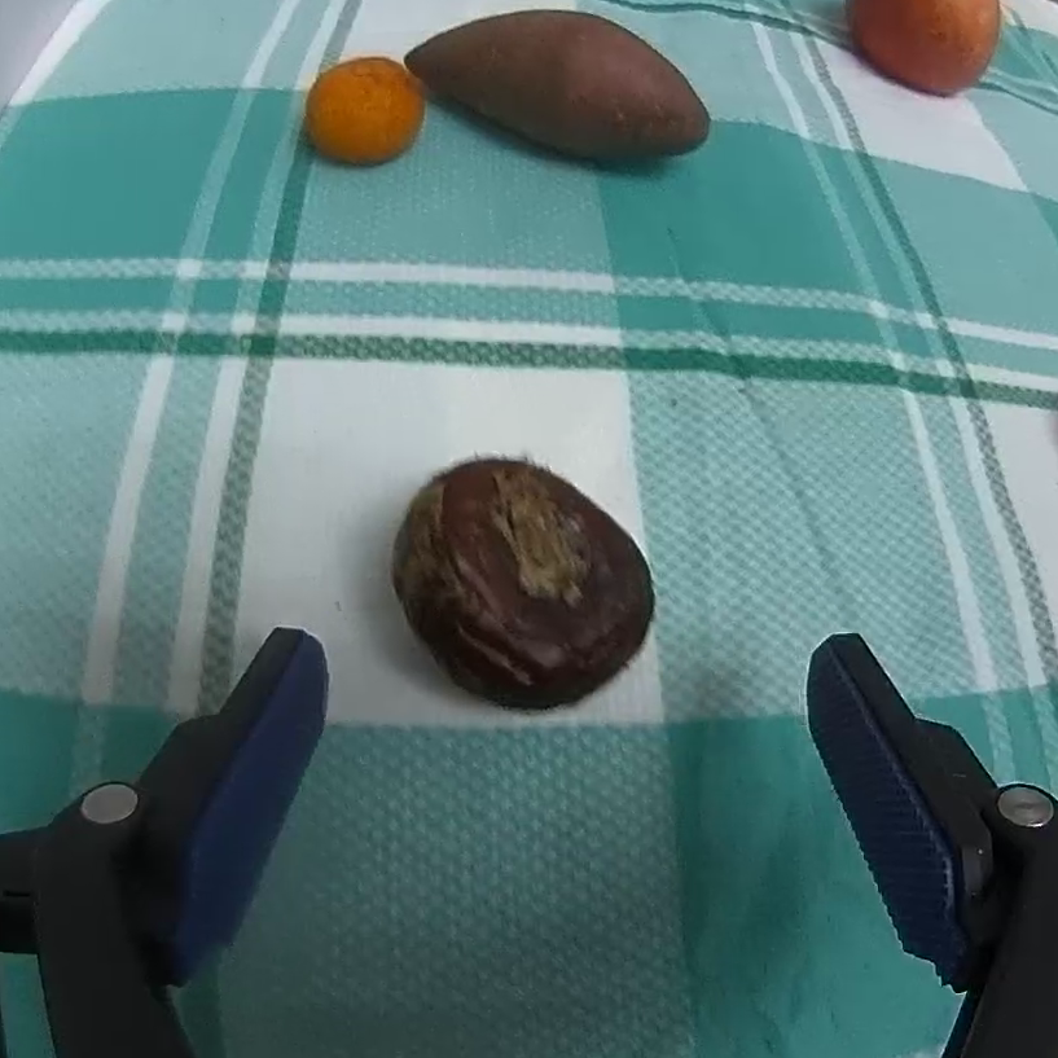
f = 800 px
<question>Measure the width of the dark brown fruit from the image. In centimetres, please. Roughly is fine. Number only.</question>
<answer>4</answer>
<question>What's nearer the camera in this picture, the sweet potato or the dark brown fruit?</question>
<answer>dark brown fruit</answer>
<question>Please compute the straight-line distance between the checked tablecloth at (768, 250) and the sweet potato at (561, 86). In centimetres, please. Roughly is fine. Number only.</question>
<answer>7</answer>
